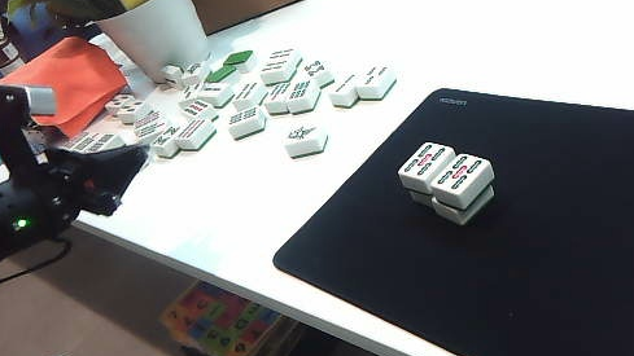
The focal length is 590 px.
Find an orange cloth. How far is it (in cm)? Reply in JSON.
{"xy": [74, 66], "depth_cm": 94.4}
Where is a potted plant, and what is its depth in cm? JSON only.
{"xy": [160, 33], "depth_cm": 91.8}
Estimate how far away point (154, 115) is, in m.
0.871
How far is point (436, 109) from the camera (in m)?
0.655
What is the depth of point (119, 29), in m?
0.901
